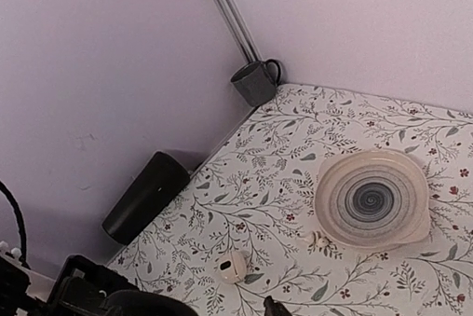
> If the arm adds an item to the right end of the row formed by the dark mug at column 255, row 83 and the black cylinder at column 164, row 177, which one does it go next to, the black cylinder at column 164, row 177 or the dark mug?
the dark mug
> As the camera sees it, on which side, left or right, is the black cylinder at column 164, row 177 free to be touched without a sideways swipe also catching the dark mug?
left
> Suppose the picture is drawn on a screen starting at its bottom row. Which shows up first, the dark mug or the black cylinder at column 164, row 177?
the black cylinder
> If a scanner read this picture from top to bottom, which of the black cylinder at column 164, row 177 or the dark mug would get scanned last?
the black cylinder
